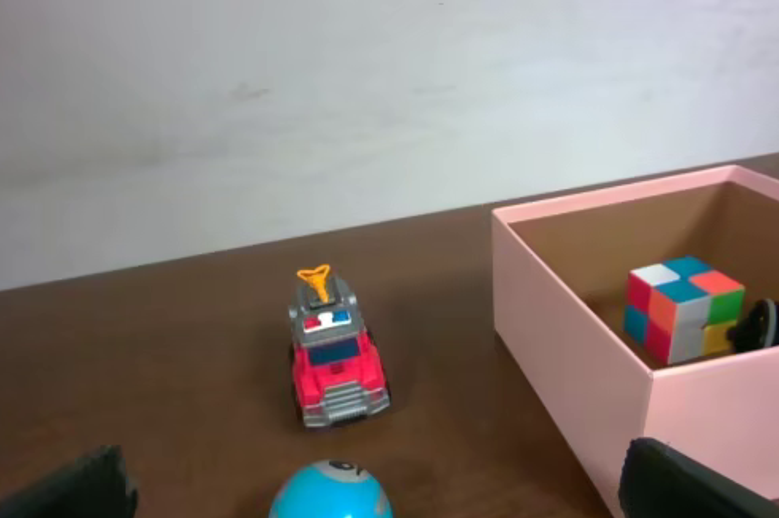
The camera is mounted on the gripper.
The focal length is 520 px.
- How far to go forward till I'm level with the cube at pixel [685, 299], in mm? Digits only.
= 222
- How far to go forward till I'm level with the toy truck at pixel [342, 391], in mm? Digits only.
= 194
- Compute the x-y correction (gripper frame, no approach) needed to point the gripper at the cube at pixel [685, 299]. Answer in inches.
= right 7.7; down 3.1
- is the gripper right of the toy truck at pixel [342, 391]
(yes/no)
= Yes.
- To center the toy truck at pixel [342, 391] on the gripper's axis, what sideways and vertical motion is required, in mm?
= left 24; down 131
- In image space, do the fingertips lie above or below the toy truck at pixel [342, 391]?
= Below.
